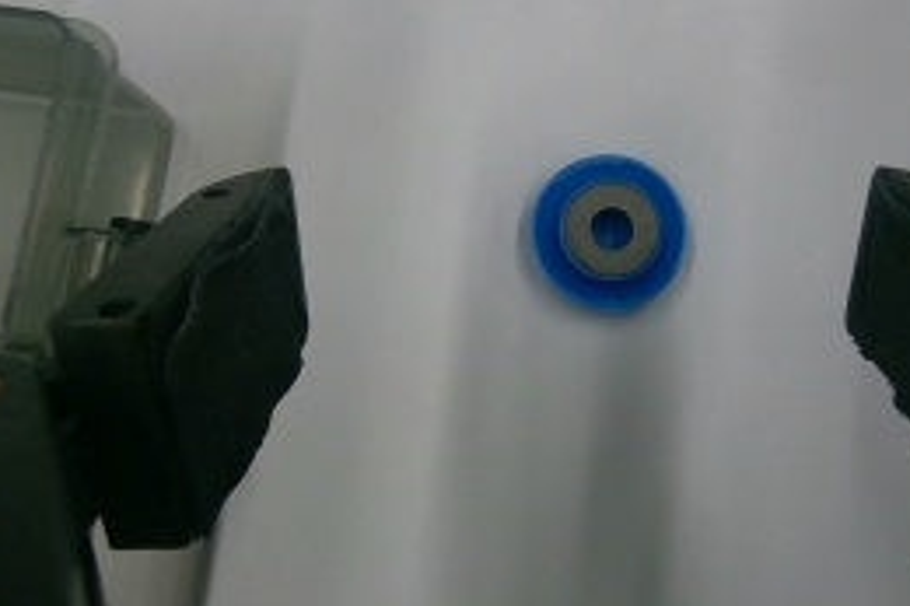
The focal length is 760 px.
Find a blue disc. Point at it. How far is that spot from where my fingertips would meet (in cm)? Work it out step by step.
Where the fingertips would meet: at (562, 212), depth ≈ 10.8 cm
Blue disc: at (607, 211), depth ≈ 14.4 cm
Ahead = object depth - fingertip depth = 14.4 - 10.8 = 3.6 cm
Right of the fingertips ≈ 1.0 cm
Down from the fingertips ≈ -0.2 cm
Straight-line distance = √(ahead² + right² + down²) = √(3.6² + 1.0² + (-0.2)²) = 3.7 cm
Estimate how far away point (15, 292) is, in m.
0.101
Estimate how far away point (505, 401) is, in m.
0.143
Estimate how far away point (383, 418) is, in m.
0.142
